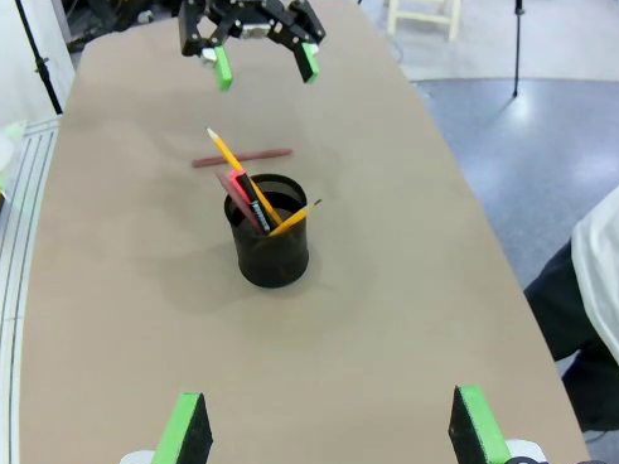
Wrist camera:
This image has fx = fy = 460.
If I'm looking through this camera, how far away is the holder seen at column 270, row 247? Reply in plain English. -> It's about 17.7 inches away.
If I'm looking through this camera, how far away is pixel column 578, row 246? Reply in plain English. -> It's about 24.6 inches away.
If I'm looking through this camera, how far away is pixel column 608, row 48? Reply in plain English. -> It's about 110.3 inches away.
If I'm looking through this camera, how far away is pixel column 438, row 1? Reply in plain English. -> It's about 108.6 inches away.
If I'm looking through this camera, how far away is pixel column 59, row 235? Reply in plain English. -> It's about 22.1 inches away.
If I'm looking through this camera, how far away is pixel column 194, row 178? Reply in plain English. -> It's about 24.1 inches away.
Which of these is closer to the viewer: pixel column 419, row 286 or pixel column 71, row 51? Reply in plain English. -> Pixel column 419, row 286 sits closer.
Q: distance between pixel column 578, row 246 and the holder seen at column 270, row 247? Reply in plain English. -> Estimated: 19.1 inches.
